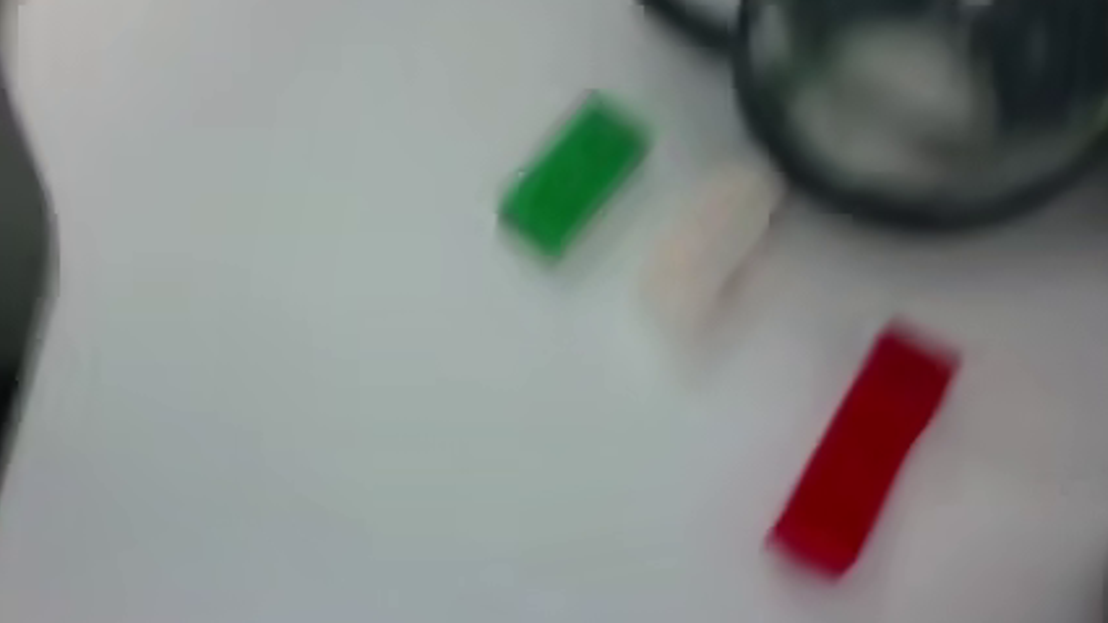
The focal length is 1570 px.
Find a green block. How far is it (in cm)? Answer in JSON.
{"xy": [598, 147], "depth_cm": 32.8}
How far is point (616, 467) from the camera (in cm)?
31.2
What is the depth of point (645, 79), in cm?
33.9
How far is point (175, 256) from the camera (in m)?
0.33
